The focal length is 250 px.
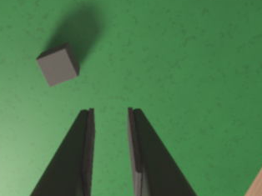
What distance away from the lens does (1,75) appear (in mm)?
240

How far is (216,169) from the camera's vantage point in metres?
0.323

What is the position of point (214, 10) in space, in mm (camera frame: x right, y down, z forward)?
(81, -86, 243)

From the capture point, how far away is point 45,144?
10.96 inches

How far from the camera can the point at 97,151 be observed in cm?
29.1

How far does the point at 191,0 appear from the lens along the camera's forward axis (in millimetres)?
236

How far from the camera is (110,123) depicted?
0.278 m

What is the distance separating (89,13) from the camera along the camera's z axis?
0.228m

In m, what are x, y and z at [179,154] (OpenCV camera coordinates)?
(0.057, 0.065, 0.307)

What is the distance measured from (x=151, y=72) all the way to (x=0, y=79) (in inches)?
6.12

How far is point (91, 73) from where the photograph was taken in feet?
0.827

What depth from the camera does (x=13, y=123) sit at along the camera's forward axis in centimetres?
26.2

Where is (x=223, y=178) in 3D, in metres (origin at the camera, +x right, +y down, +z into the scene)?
(0.113, 0.099, 0.330)
